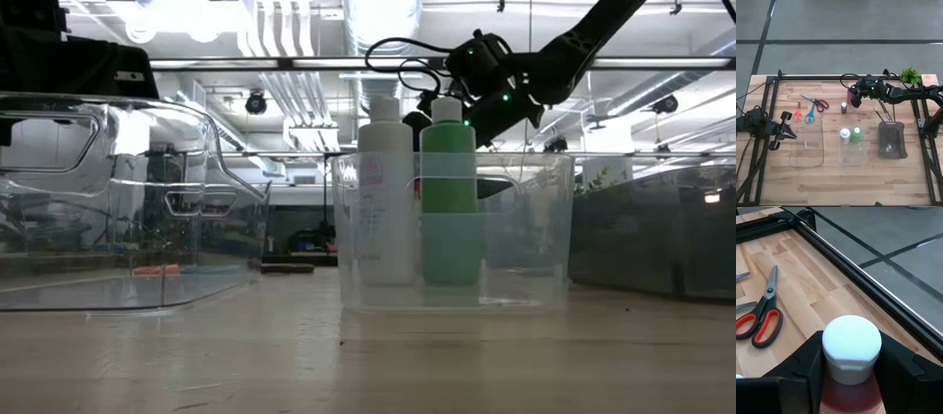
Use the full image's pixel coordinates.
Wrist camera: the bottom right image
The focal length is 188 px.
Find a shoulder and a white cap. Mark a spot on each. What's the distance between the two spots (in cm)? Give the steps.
Shoulder: pixel (850, 385), depth ≈ 9.4 cm
White cap: pixel (851, 343), depth ≈ 8.7 cm
Gap across the image ≈ 2.2 cm
Depth gap = 9.4 − 8.7 = 0.7 cm
Straight-line distance = √(gap across the image² + depth gap²) = √(2.2² + 0.7²) = 2.3 cm
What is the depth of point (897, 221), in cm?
256.1
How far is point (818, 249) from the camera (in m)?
0.445
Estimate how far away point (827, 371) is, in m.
0.094
